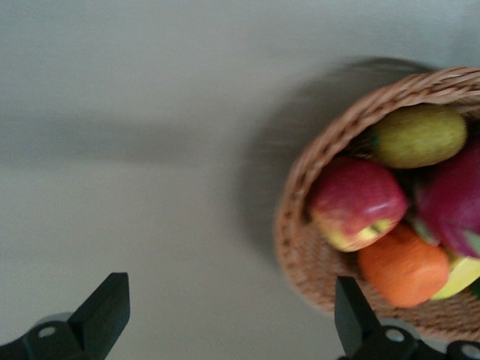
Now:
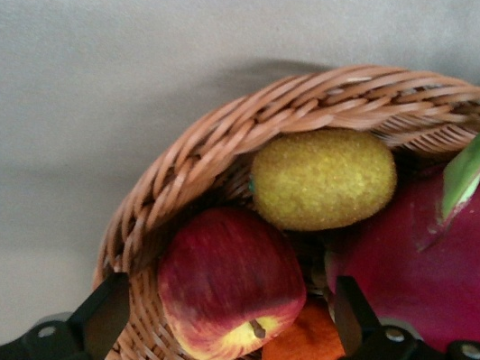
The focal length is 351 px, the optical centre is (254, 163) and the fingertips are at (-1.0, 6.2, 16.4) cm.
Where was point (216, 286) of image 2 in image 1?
[361, 200]
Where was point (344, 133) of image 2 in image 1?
[435, 106]
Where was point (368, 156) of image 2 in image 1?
[452, 121]
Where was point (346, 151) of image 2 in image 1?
[440, 118]
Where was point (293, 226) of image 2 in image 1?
[403, 165]
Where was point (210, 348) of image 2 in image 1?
[353, 238]
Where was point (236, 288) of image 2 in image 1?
[372, 201]
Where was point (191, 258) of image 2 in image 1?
[343, 184]
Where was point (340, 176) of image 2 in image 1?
[437, 133]
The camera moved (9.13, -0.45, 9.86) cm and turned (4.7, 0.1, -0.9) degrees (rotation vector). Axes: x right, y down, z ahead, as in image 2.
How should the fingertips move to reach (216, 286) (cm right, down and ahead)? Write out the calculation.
Same point in image 1: (361, 200)
Lens distortion: small
Without the rotation = (361, 200) rotated by (-4.7, -0.1, 0.9) degrees = (361, 231)
Disparity in x = 361 - 216 = 145 px
Pixels from centre = 361 - 254 = 107 px
Depth = (focal length * move right - pixels from centre * move ahead) / disparity = (351 * 9.13 - 107 * 9.86) / 145 = (3204.63 - 1055.02) / 145 = 2149.61 / 145 = 14.8 cm
Right of the camera = (x - centre x) * depth / focal length = (216 - 254) * 14.8 / 351 = -1.6 cm
Down from the camera = (y - centre y) * depth / focal length = (286 - 163) * 14.8 / 351 = 5.2 cm
Offset = (right, down, depth) - fingertips = (-1.6, 5.2, 14.8) - (-1.0, 6.2, 16.4) = (-0.6, -1.0, -1.6) cm
Would closing now pinch that exact spot? maybe
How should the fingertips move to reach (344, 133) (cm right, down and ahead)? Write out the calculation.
Same point in image 1: (435, 106)
Lens distortion: small
Without the rotation = (435, 106) rotated by (-4.7, -0.1, 0.9) degrees = (433, 138)
Disparity in x = 433 - 344 = 89 px
Pixels from centre = 433 - 254 = 179 px
Depth = (focal length * move right - pixels from centre * move ahead) / disparity = (351 * 9.13 - 179 * 9.86) / 89 = (3204.63 - 1764.94) / 89 = 1439.69 / 89 = 16.2 cm
Right of the camera = (x - centre x) * depth / focal length = (344 - 254) * 16.2 / 351 = 4.2 cm
Down from the camera = (y - centre y) * depth / focal length = (133 - 163) * 16.2 / 351 = -1.4 cm
Offset = (right, down, depth) - fingertips = (4.2, -1.4, 16.2) - (-1.0, 6.2, 16.4) = (5.2, -7.6, -0.2) cm
Would closing now pinch that exact spot? no
